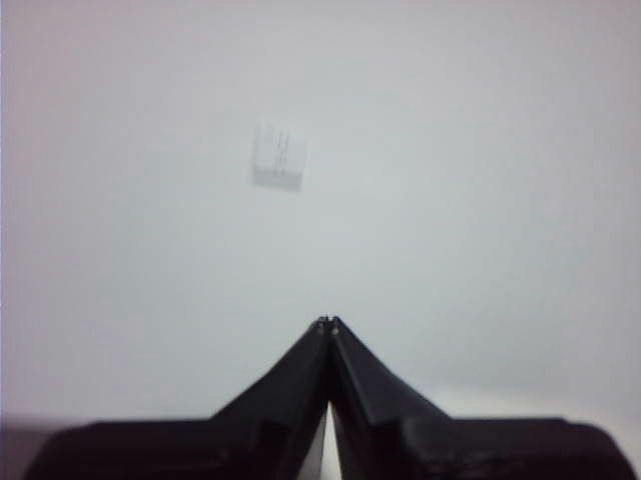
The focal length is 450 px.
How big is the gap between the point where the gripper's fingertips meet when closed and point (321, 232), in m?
0.671

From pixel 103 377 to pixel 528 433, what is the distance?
0.806m

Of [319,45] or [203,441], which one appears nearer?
[203,441]

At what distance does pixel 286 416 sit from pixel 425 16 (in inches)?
34.49

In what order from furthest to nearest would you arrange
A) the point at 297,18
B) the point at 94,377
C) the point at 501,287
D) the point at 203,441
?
1. the point at 501,287
2. the point at 297,18
3. the point at 94,377
4. the point at 203,441

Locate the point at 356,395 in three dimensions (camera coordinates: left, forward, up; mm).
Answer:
(-5, 87, -30)

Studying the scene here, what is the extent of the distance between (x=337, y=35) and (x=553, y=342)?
69.0 centimetres

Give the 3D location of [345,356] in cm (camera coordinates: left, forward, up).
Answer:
(-0.4, 10.4, -2.6)

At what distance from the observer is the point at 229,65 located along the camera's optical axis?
76.0cm

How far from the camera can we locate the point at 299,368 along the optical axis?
0.098m

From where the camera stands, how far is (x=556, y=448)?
0.052 m

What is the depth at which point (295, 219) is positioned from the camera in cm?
78.5

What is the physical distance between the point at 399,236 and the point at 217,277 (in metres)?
0.325

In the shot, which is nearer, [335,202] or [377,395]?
[377,395]

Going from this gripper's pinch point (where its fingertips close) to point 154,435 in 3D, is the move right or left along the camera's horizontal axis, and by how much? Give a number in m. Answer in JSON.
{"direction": "left", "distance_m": 0.022}

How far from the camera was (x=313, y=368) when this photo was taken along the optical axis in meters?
0.099

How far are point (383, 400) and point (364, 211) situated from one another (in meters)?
0.728

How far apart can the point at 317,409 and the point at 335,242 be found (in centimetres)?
69.4

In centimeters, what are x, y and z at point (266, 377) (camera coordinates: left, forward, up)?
(1.3, 9.4, -2.8)

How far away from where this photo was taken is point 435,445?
0.053 metres

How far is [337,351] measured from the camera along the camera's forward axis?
10.8cm

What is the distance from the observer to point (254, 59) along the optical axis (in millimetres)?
767

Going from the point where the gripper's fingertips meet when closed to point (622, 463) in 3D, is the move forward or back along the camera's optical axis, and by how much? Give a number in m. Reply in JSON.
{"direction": "back", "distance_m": 0.072}

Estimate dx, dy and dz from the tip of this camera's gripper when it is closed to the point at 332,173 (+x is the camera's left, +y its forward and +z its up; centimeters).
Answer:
(-0.6, 67.2, 14.8)

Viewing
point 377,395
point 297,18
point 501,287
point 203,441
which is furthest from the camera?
point 501,287

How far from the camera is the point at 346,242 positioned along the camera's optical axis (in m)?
0.800

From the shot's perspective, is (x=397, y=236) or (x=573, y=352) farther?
(x=573, y=352)
